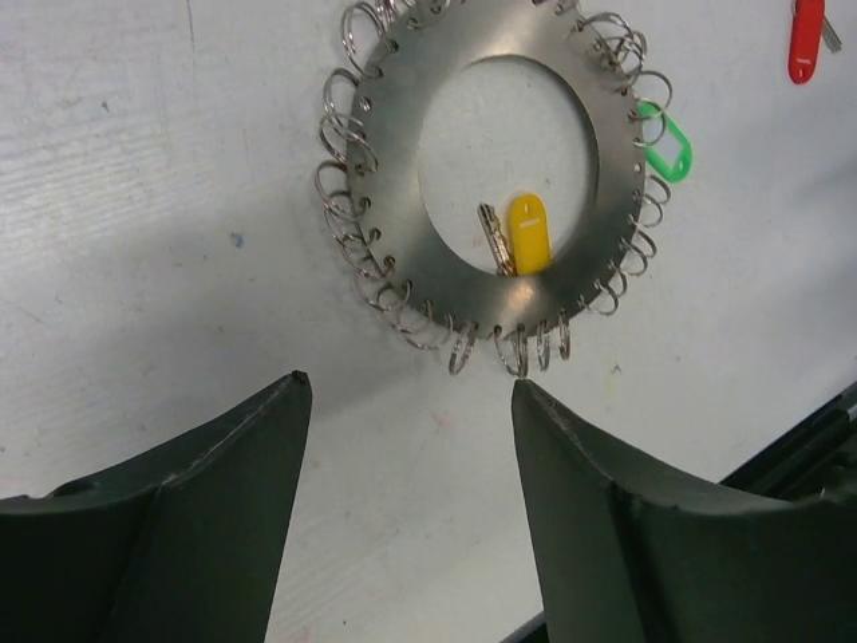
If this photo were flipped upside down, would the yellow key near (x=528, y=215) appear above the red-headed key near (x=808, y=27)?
yes

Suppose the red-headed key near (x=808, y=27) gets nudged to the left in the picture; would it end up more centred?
yes

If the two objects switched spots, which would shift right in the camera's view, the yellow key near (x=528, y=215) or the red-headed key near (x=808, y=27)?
the yellow key

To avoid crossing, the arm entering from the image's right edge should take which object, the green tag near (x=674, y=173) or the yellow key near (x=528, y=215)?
the green tag

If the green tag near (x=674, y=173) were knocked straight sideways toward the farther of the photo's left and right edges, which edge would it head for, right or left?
left

